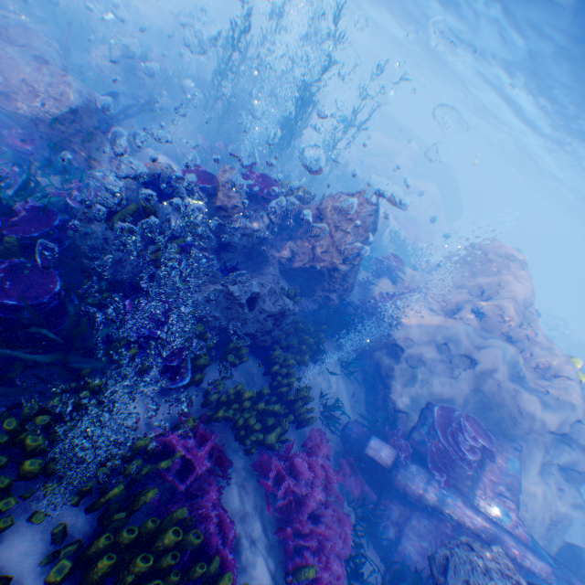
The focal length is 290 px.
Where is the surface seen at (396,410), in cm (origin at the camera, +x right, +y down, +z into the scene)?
(342, 390, 965)

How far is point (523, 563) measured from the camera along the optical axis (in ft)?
21.5

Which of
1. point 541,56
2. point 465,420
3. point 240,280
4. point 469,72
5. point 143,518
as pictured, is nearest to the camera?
point 143,518

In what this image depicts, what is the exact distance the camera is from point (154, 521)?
10.9ft

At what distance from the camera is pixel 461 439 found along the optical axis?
26.4 ft

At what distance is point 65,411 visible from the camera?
134 inches

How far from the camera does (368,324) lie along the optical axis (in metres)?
13.0

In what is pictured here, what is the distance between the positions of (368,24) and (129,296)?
5270 centimetres

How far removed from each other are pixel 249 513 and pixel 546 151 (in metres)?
40.0

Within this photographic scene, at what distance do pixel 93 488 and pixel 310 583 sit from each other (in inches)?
149

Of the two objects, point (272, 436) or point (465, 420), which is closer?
point (272, 436)

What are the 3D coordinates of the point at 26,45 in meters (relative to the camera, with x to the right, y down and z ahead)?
(-8.31, -7.71, 9.12)

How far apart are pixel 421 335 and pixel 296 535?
758cm

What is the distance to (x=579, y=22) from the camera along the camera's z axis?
11.4 metres

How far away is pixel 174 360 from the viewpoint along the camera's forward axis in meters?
4.73

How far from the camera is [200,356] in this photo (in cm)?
539

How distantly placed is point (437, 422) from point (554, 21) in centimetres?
1719

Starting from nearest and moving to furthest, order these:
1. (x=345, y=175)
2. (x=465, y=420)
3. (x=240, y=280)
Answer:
(x=240, y=280), (x=465, y=420), (x=345, y=175)

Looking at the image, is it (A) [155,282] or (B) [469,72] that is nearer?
(A) [155,282]

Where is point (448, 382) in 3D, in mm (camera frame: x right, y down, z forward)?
(5295, 3059, 9938)

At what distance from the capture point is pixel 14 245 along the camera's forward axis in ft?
14.4

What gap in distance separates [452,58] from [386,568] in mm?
35915
